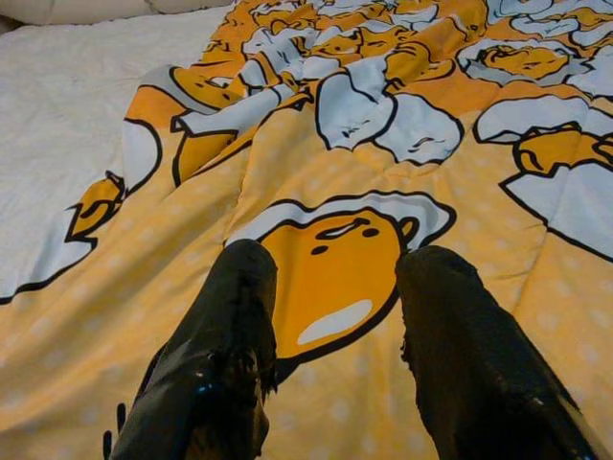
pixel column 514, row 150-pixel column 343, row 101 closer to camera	pixel column 514, row 150
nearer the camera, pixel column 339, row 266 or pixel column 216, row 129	pixel column 339, row 266
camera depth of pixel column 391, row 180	347 mm
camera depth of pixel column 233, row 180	333 mm
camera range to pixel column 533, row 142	373 mm
